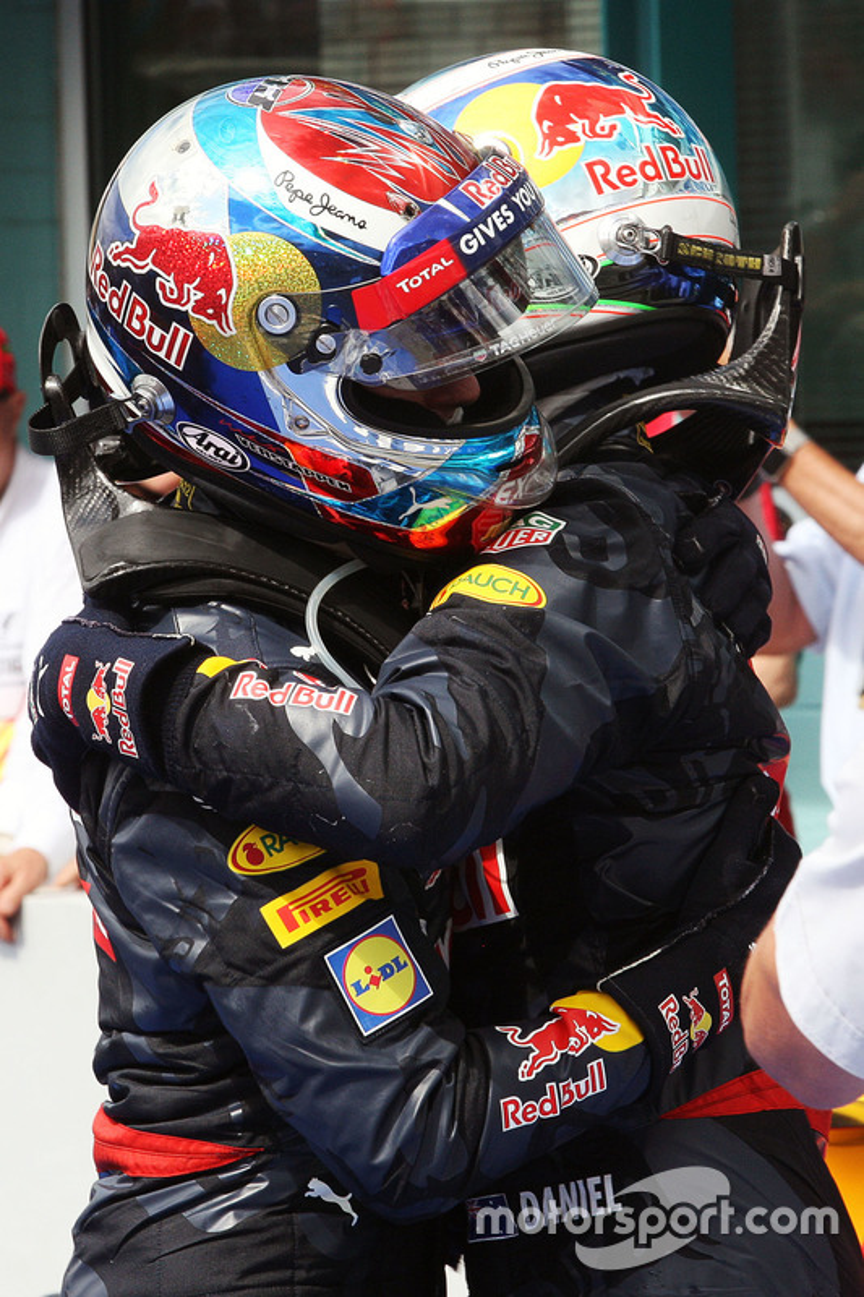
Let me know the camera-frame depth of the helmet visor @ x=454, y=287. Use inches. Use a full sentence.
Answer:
Looking through the camera, the helmet visor @ x=454, y=287 is about 56.6 in away.
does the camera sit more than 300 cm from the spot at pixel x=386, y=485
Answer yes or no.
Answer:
No.
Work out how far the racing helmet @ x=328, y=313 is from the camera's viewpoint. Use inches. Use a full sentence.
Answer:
The distance from the camera to the racing helmet @ x=328, y=313 is 56.1 in.
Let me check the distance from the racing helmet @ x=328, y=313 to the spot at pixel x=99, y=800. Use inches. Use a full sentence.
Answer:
As the crow flies, the racing helmet @ x=328, y=313 to the spot at pixel x=99, y=800 is 12.6 in.
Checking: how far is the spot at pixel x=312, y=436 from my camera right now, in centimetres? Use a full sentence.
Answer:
The spot at pixel x=312, y=436 has a depth from the camera of 144.8 cm.
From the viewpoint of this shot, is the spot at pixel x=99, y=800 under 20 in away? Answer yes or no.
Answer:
No.
